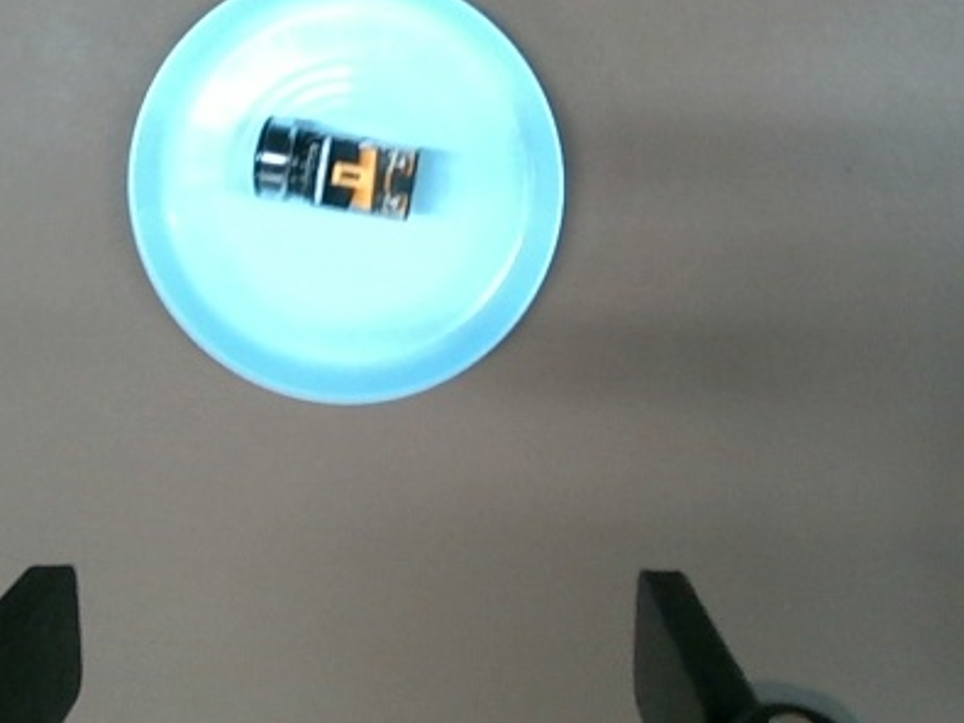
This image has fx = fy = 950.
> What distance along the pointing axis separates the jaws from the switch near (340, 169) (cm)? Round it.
23
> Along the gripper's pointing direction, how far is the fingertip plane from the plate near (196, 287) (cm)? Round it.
26
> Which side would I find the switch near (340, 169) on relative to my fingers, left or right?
left
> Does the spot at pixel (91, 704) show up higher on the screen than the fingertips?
no
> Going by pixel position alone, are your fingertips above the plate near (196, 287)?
no
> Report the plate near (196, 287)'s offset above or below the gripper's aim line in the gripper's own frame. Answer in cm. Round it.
3 up
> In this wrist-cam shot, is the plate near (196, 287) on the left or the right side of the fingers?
left
